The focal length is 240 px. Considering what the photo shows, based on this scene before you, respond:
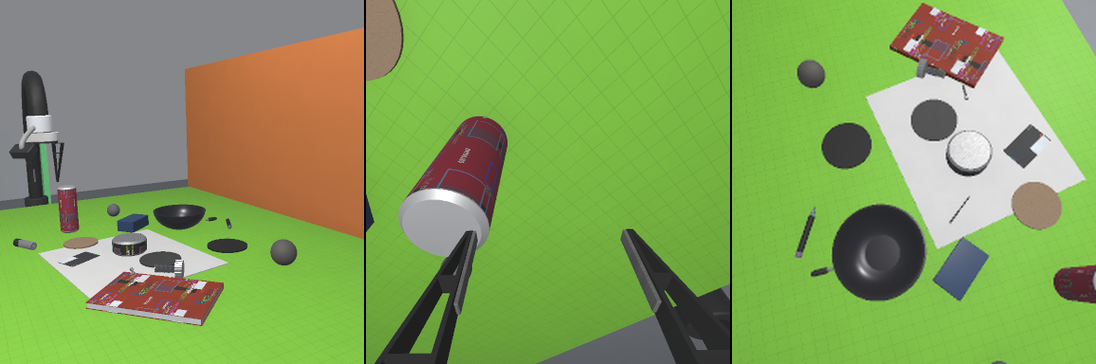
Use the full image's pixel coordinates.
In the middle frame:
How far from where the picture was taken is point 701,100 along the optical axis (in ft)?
0.789

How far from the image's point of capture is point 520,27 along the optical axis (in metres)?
0.198

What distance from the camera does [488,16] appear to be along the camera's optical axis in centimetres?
19.2

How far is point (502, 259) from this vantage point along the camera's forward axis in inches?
13.69

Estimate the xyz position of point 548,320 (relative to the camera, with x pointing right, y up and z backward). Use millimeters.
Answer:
(-1, -256, -443)

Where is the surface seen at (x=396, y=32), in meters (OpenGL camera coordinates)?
(-0.123, 0.121, -0.188)

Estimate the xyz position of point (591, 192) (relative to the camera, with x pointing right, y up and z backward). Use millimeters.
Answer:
(51, -13, -291)

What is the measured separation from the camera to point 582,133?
251 millimetres

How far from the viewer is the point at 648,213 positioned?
314 mm

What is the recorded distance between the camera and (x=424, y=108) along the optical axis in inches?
8.91

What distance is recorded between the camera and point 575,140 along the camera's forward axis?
255mm

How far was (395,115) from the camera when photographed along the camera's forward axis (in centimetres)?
22.8
